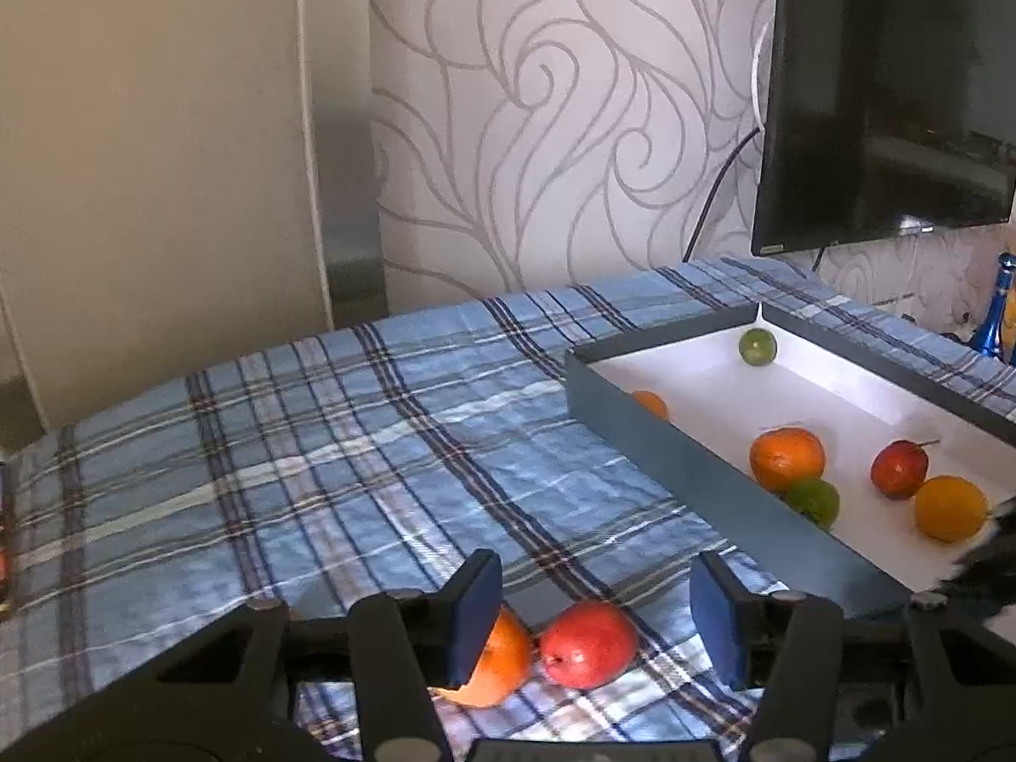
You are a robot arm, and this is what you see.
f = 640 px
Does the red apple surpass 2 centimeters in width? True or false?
True
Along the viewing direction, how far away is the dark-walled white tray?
31.6 centimeters from the camera.
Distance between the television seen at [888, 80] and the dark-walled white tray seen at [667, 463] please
I get 75.9 centimeters.
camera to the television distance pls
Roughly 74.2 centimeters.
